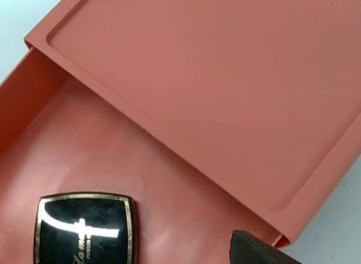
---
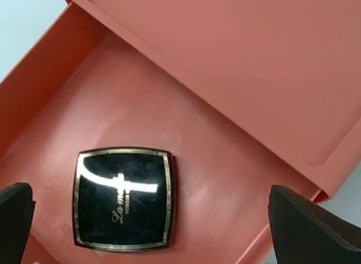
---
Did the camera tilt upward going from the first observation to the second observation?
no
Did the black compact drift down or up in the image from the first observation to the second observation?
up
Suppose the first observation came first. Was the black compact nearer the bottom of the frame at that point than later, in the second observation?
yes
